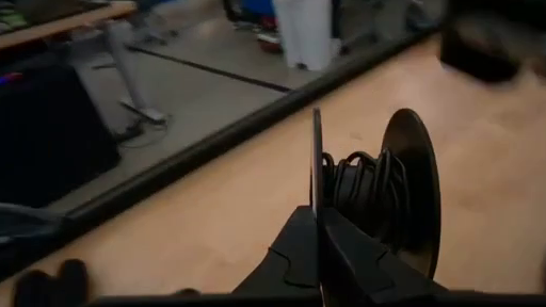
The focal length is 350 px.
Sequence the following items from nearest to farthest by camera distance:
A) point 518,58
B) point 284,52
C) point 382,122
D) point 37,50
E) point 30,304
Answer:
1. point 518,58
2. point 30,304
3. point 382,122
4. point 37,50
5. point 284,52

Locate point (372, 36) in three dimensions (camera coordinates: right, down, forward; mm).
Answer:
(882, -1029, 3035)

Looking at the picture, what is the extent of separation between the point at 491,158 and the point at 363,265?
10.59 inches

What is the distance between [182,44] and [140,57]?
0.494 m

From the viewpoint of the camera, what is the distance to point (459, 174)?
27.0 centimetres

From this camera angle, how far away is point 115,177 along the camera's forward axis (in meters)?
1.844

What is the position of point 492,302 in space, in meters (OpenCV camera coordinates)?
(0.023, 0.015, 0.034)

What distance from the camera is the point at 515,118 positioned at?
31.9 centimetres

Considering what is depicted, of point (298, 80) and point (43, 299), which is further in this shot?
point (298, 80)

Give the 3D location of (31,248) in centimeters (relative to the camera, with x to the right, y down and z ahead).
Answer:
(-18.2, 7.2, 26.5)

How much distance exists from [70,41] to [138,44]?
2.296m

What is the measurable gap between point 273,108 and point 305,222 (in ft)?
1.024

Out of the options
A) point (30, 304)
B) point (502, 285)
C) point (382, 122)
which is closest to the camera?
point (502, 285)

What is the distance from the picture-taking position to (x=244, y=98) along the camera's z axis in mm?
2450

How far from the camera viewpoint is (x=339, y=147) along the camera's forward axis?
0.332 metres

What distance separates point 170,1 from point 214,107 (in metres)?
3.373

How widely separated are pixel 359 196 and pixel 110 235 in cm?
23.4

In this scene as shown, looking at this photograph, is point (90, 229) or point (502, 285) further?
point (90, 229)

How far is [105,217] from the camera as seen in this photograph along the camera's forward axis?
297mm

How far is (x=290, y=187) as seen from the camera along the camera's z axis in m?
0.298

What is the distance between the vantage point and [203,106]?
2.466m

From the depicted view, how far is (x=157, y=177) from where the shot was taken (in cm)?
32.5

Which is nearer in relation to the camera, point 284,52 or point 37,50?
point 37,50
